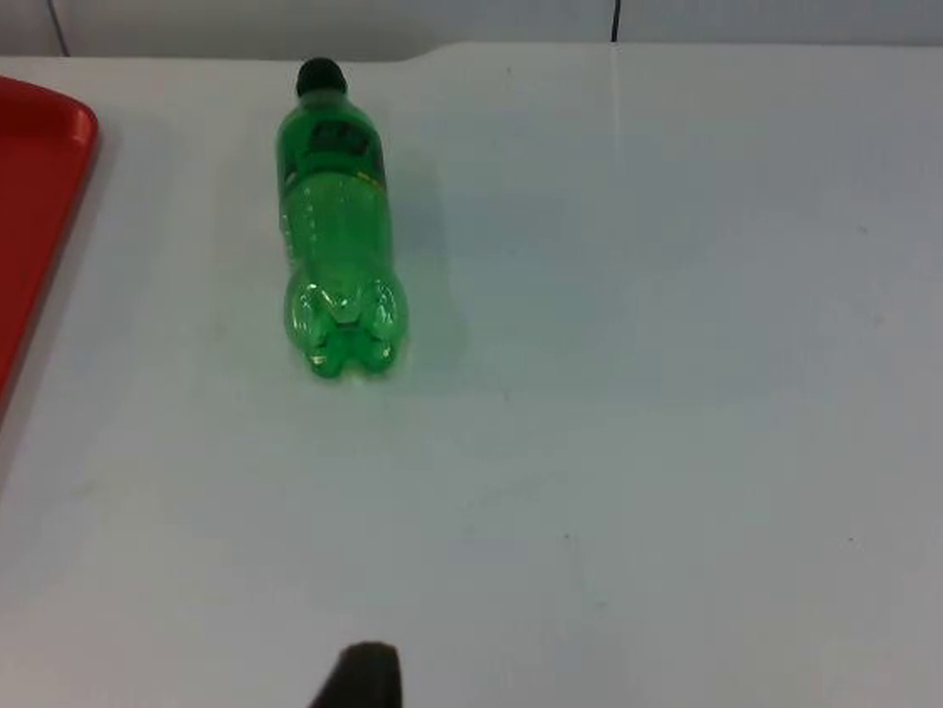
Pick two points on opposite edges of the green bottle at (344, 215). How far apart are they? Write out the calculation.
Physical size ≈ 5.7 cm
Endpoints: (281, 220), (389, 213)
Size in the image = √((389 - 281)² + (220 - 213)²) = 108 px
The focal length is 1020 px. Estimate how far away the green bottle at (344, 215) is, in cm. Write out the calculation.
Distance = focal length × physical size / size in the image = 1020 × 5.7 / 108 = 53.8 cm
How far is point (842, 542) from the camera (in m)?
0.453
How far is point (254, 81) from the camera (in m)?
0.700
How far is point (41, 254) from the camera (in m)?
0.581
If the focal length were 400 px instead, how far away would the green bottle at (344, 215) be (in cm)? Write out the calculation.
Distance = focal length × physical size / size in the image = 400 × 5.7 / 108 = 21.1 cm
